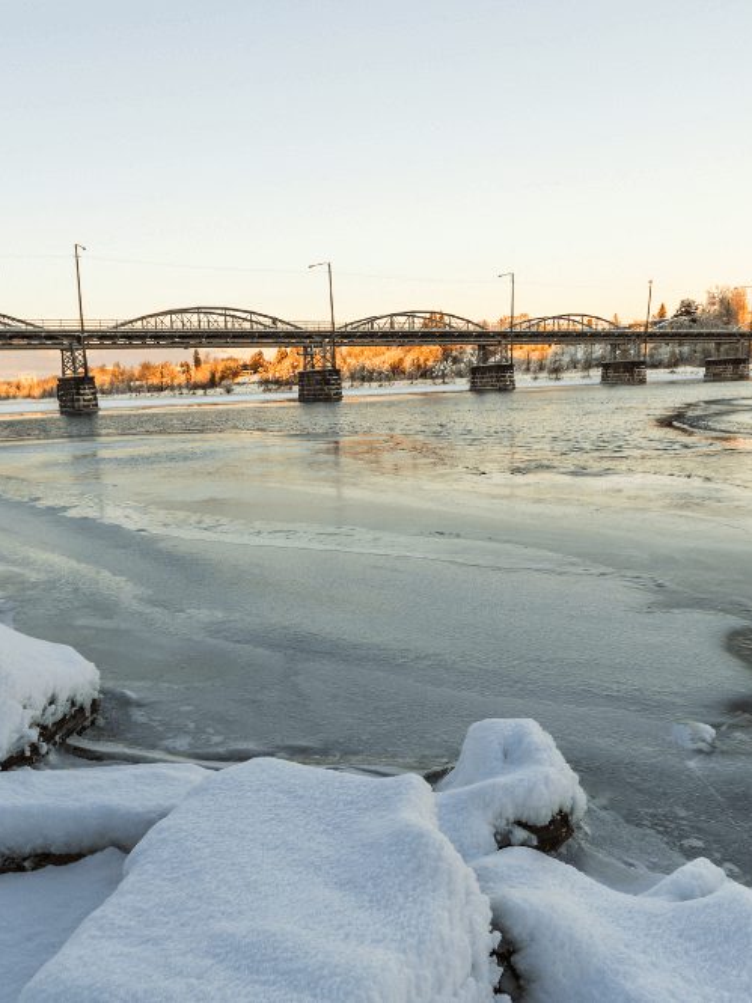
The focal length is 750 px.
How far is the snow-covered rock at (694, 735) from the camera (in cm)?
422.7
